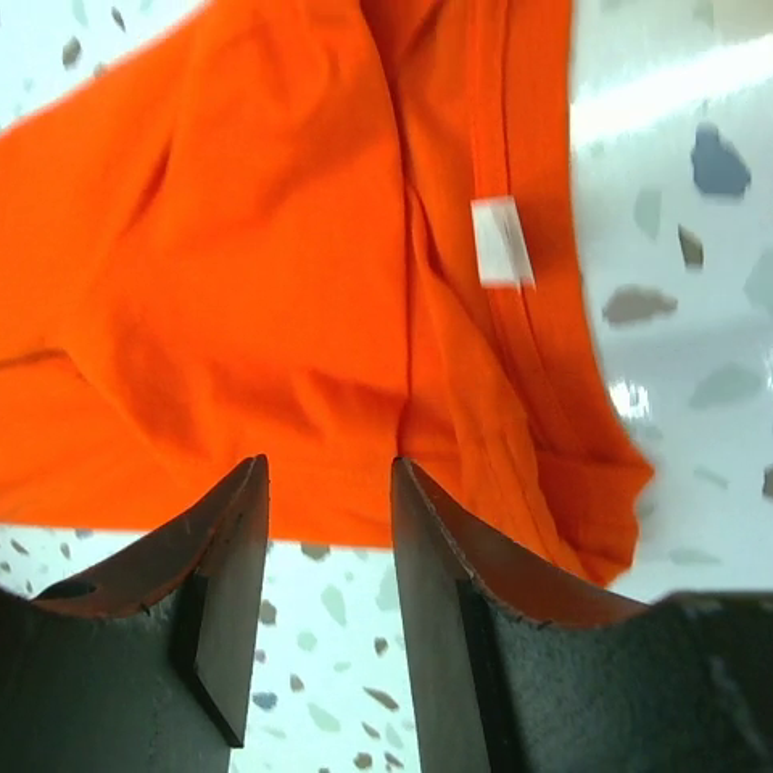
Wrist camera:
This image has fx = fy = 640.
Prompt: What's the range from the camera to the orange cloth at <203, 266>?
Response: 26.1 centimeters.

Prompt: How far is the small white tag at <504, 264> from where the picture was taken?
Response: 20.0 centimeters.

